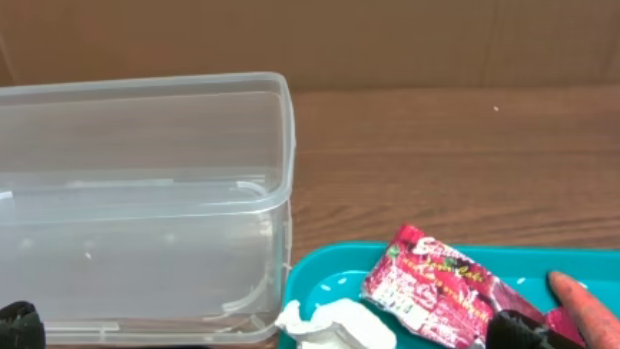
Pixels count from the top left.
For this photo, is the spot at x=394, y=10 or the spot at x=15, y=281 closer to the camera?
The spot at x=15, y=281.

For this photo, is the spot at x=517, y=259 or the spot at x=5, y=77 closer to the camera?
The spot at x=517, y=259.

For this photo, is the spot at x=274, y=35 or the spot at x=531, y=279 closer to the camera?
The spot at x=531, y=279.

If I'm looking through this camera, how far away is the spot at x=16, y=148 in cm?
40.2 centimeters.

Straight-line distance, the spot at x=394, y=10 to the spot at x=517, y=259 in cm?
35.0 centimeters.

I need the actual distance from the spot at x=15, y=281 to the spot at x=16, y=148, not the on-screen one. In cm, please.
18.4 centimeters.

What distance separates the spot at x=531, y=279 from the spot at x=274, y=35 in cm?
40.9 centimeters.

